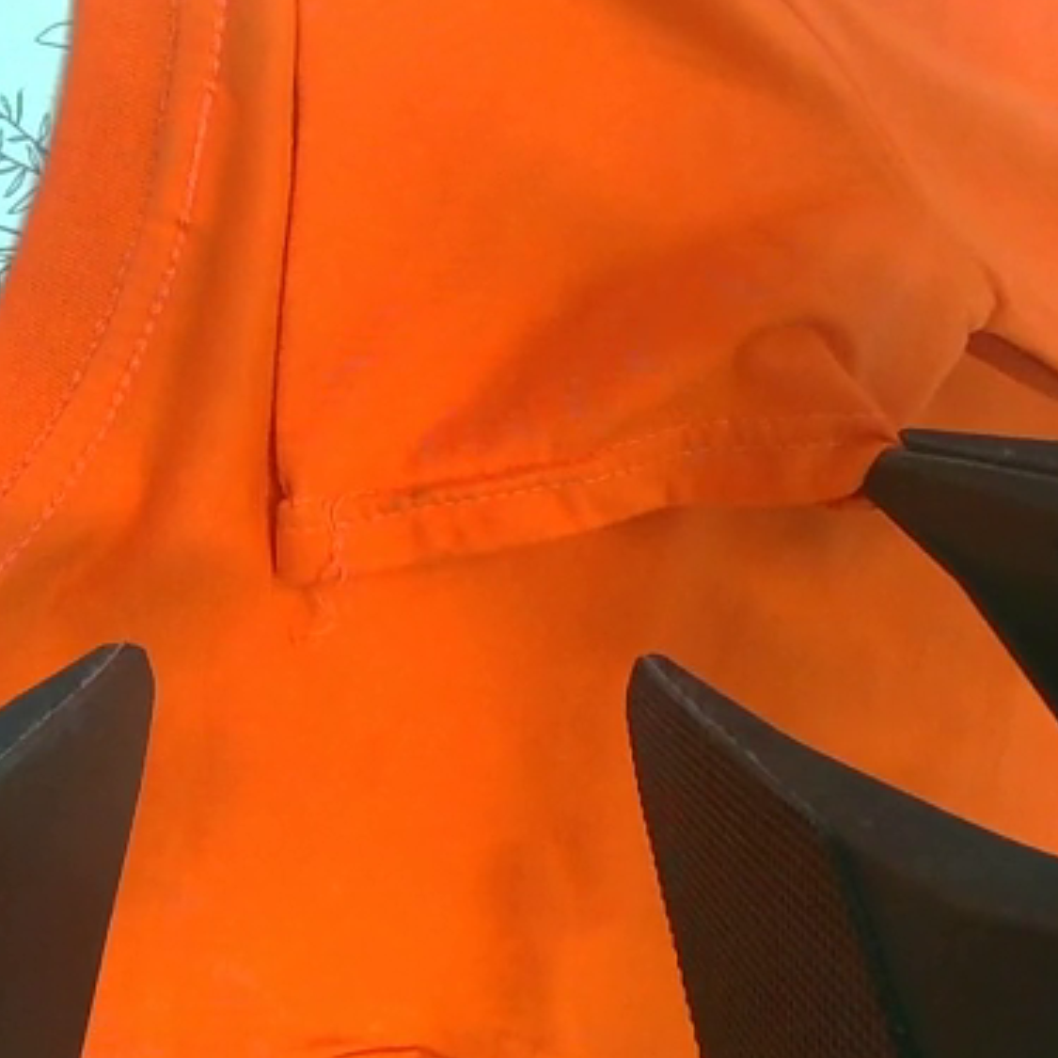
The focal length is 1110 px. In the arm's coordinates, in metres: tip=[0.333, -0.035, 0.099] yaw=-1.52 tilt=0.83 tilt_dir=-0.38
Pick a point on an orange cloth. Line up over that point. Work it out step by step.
Orange cloth: at (520, 218)
Going straight down, the gripper lands at: (220, 581)
Offset right in the picture ≈ 0.063 m
Offset up in the picture ≈ 0.073 m
Picture right, in the arm's axes = (cos(yaw), sin(yaw)) = (cos(-1.52), sin(-1.52)) = (0.051, -0.999)
Picture up, in the arm's axes = (-sin(yaw), cos(yaw)) = (0.999, 0.051)
Move = offset right × picture right + offset up × picture up = 0.063 × (0.051, -0.999) + 0.073 × (0.999, 0.051) = (0.076, -0.059) m
New position = tip + move = (0.333, -0.035) + (0.076, -0.059) = (0.409, -0.094) m
Distance to move = √(0.076² + (-0.059)²) = 0.096 m
Lined up already (within 0.02 m)? 0.096 ≥ 0.02, so no
